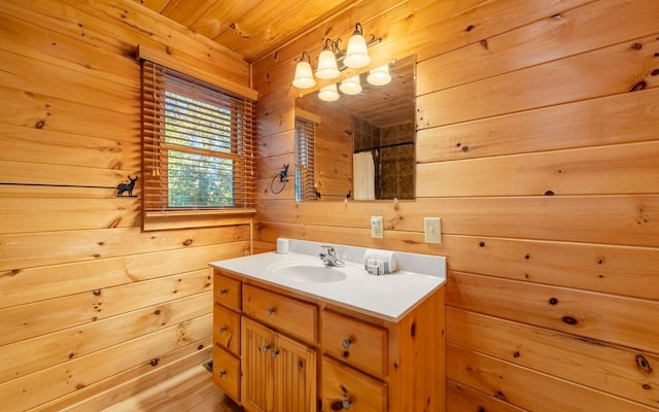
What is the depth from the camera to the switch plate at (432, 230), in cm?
130.3
